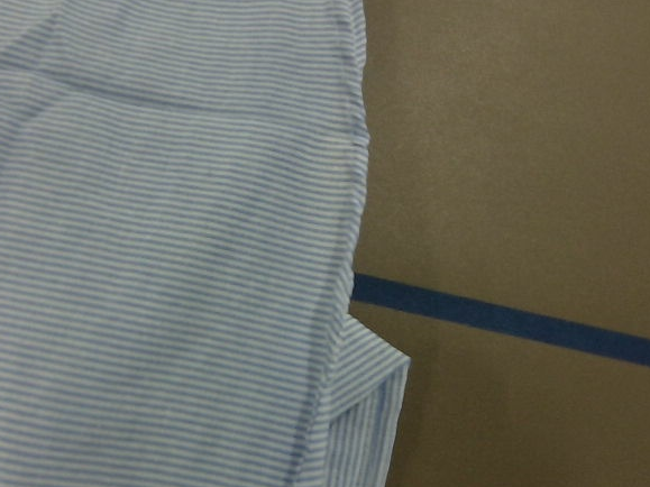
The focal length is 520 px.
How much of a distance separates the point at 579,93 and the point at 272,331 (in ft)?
0.509

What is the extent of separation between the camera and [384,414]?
0.559 feet

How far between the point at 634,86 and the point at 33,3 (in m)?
0.236

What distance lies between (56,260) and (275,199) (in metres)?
0.072

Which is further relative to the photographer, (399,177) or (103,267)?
(399,177)

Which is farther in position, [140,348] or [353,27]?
[353,27]

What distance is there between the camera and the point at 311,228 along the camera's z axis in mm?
175

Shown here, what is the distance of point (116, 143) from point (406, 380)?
5.09 inches

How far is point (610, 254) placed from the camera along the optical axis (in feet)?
0.646

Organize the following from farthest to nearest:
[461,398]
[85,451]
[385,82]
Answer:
[385,82] → [461,398] → [85,451]

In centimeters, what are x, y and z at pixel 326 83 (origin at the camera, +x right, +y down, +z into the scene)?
(0.0, -5.8, 18.9)

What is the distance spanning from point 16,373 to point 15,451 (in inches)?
0.88

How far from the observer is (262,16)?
19.6 cm

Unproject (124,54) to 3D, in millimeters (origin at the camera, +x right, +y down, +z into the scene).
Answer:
(-73, -69, 187)

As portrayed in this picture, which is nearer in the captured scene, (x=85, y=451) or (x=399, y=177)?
(x=85, y=451)

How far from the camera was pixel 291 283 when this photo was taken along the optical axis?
17.0 cm

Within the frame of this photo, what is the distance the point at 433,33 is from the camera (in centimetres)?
21.0

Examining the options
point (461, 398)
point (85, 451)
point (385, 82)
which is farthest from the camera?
point (385, 82)

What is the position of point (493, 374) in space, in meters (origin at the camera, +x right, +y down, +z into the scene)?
(0.059, 0.046, 0.183)

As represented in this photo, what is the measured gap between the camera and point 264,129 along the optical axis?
18.1 cm

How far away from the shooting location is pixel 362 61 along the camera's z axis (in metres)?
0.196

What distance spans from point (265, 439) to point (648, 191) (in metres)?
0.171

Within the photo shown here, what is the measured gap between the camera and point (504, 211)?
196mm
